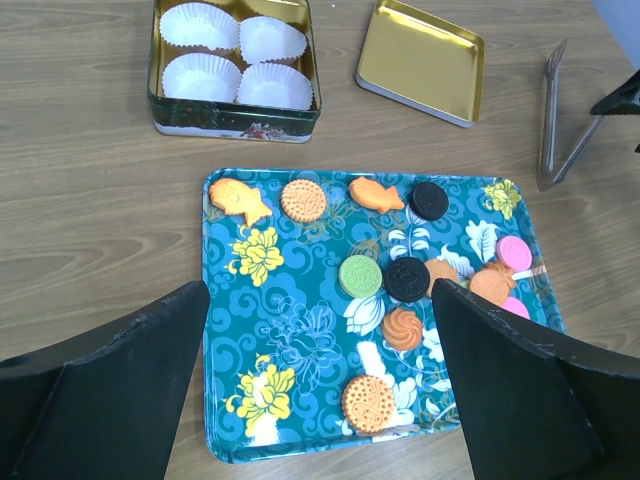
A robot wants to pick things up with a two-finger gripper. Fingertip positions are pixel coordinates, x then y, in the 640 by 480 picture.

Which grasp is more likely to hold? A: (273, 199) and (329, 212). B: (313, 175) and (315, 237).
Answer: A

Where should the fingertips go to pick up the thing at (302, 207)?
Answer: [[270, 191], [332, 218]]

